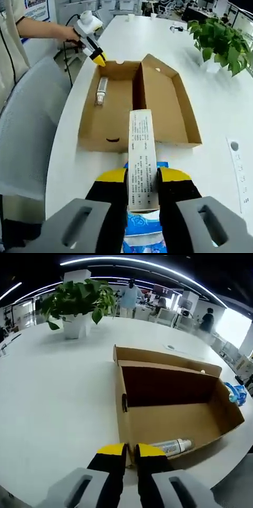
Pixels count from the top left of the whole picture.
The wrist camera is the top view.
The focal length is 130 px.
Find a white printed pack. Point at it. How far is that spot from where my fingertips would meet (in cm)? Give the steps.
Where the fingertips would meet: at (153, 164), depth ≈ 12.8 cm
White printed pack: at (142, 156), depth ≈ 12.1 cm
Ahead = object depth - fingertip depth = 12.1 - 12.8 = -0.7 cm
Right of the fingertips ≈ -1.2 cm
Down from the fingertips ≈ -1.1 cm
Straight-line distance = √(ahead² + right² + down²) = √((-0.7)² + (-1.2)² + (-1.1)²) = 1.8 cm
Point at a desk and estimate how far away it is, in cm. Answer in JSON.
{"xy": [234, 114], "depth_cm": 46.0}
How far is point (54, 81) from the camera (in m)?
0.37
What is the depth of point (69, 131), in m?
0.34
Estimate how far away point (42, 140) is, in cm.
30.4
